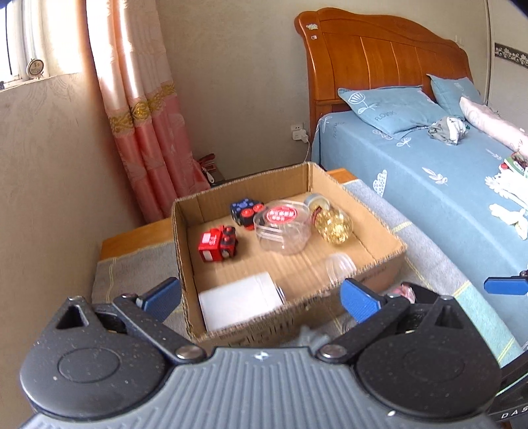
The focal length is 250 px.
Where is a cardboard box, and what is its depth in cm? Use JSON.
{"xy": [375, 249], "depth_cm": 31.2}
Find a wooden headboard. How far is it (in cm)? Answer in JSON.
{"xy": [352, 51], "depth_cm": 106.7}
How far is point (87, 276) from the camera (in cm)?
35.0
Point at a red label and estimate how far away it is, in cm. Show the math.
Location: (277, 215)
Opposite edges: (266, 215), (297, 215)
Apparent size = 297 - 266 = 31 px
Physical size: about 4.4 cm
Depth = focal length * physical size / apparent size = 250 * 4.4 / 31 = 35.5 cm
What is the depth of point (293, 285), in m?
0.30
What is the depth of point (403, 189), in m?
0.76
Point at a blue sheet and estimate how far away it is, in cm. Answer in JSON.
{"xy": [435, 182], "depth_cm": 65.7}
